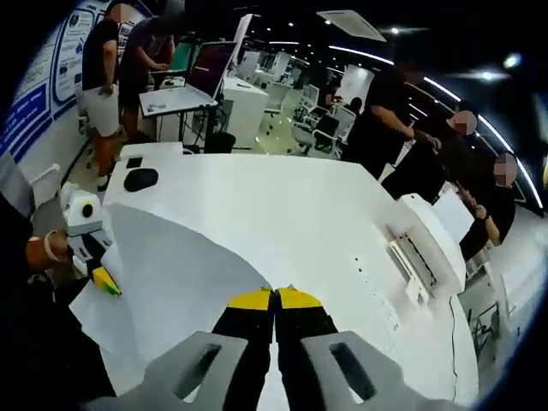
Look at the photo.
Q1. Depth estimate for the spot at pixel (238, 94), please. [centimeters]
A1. 156.2 cm

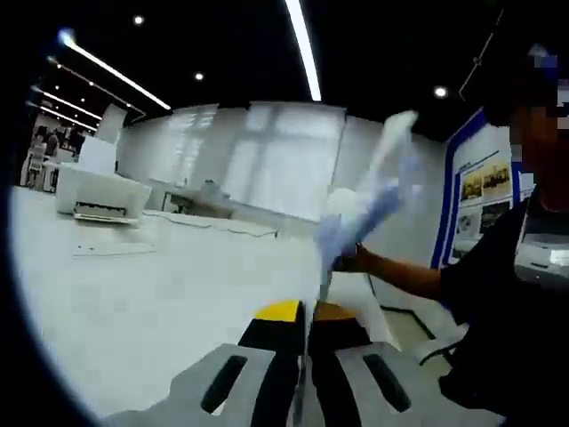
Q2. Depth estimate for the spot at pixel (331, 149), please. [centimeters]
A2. 251.2 cm

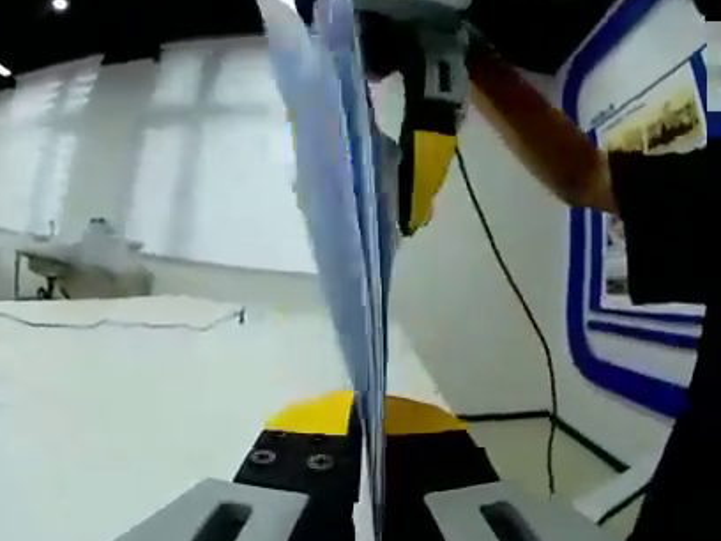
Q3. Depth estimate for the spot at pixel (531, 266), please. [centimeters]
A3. 229.6 cm

